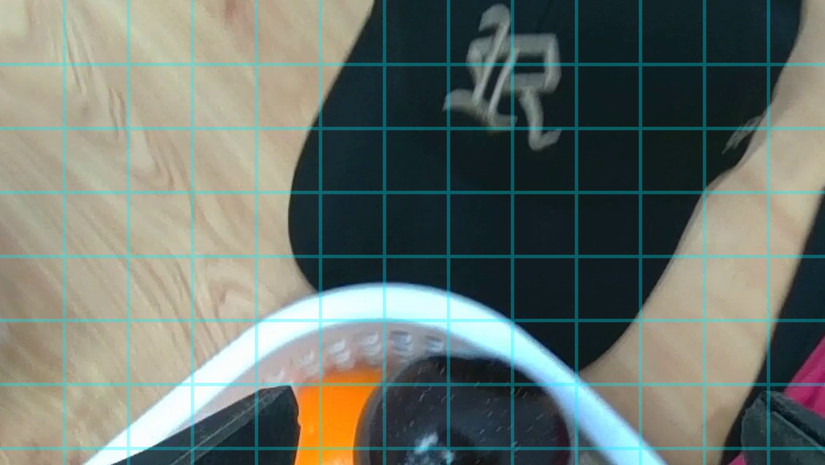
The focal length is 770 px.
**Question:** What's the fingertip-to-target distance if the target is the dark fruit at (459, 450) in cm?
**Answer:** 5.9

